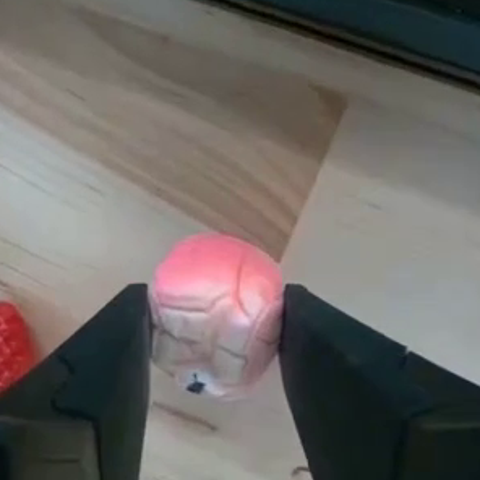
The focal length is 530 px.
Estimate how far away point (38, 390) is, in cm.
6.3
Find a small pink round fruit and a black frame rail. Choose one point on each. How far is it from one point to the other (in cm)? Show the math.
Small pink round fruit: at (214, 312), depth: about 9.2 cm
Black frame rail: at (390, 8), depth: about 9.3 cm
Offset in the image plane: about 6.2 cm
Depth offset = 9.3 - 9.2 = 0.1 cm
Distance = sqrt(offset in the image plane^2 + depth offset^2) = sqrt(6.2^2 + 0.1^2) = 6.2 cm
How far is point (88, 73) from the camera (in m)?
0.12
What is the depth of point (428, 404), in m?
0.06
